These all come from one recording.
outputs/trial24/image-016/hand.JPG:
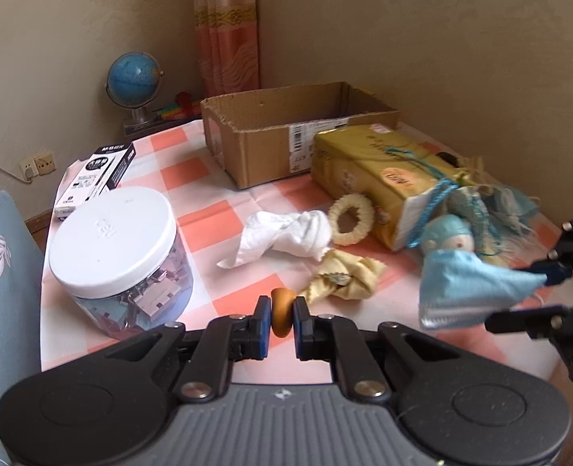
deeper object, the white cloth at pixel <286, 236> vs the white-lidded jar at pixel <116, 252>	the white cloth
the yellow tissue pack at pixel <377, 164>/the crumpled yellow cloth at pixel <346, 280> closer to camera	the crumpled yellow cloth
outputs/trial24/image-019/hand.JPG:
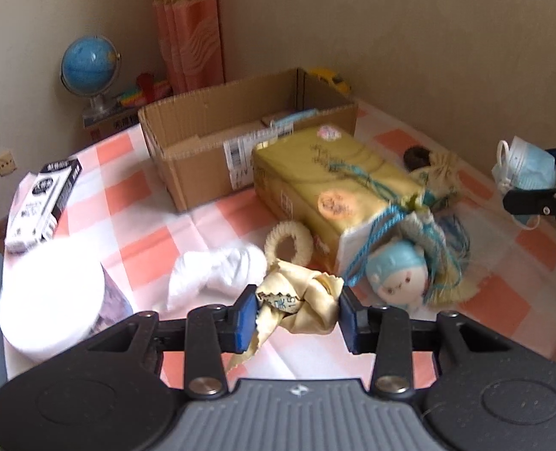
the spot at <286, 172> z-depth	0.260 m
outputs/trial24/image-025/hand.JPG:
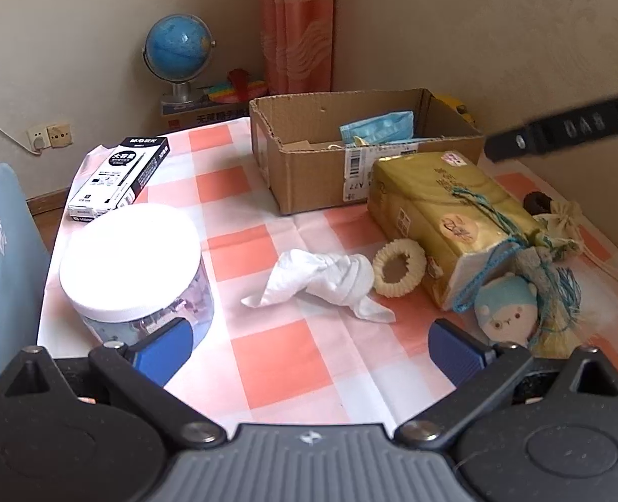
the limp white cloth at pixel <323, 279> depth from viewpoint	0.263 m
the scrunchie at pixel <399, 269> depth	0.287 m
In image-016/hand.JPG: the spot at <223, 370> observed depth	0.070 m
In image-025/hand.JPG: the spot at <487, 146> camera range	0.212 m
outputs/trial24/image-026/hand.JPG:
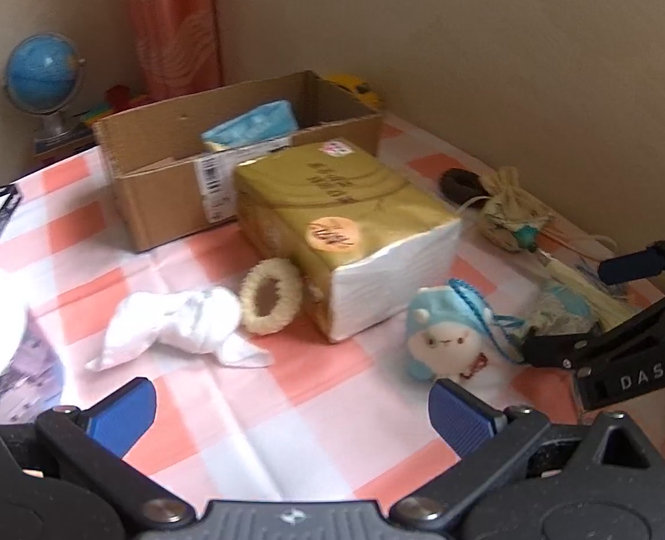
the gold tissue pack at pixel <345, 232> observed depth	0.239 m
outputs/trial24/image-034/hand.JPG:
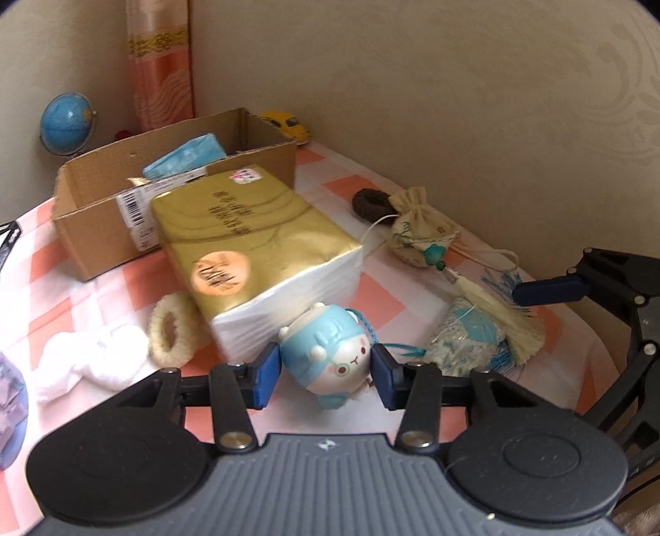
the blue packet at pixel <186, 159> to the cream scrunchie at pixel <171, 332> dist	0.175 m
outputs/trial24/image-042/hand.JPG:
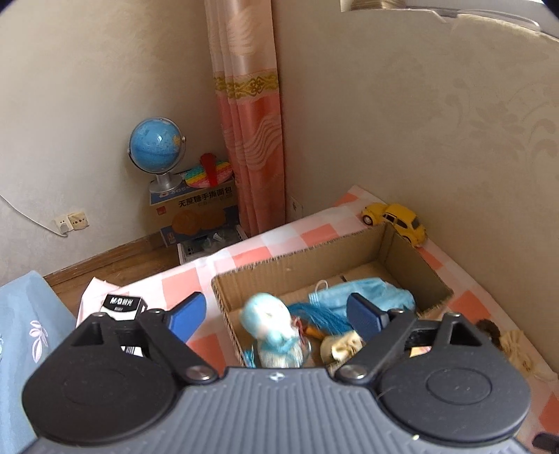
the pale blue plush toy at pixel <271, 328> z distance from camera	0.238 m
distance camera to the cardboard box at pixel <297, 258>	0.293 m
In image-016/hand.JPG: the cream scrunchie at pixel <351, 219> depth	0.267 m
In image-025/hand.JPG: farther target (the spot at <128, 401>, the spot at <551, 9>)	the spot at <551, 9>
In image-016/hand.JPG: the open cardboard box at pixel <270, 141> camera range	0.289 m
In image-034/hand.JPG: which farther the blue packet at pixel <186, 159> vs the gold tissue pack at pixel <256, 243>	the blue packet
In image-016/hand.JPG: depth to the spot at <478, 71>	0.318 m
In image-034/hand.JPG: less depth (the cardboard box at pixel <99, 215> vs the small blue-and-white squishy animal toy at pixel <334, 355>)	the small blue-and-white squishy animal toy
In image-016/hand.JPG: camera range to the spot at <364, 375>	0.066 m
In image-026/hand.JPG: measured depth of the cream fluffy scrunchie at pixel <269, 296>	0.269 m
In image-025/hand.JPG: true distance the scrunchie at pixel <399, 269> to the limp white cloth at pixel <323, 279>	0.066 m
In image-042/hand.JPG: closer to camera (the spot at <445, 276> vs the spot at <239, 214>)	the spot at <445, 276>
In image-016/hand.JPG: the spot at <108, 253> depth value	0.160 m
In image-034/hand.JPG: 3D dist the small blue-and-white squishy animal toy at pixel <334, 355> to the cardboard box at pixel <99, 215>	0.199 m
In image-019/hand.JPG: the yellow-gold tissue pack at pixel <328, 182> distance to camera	0.248 m
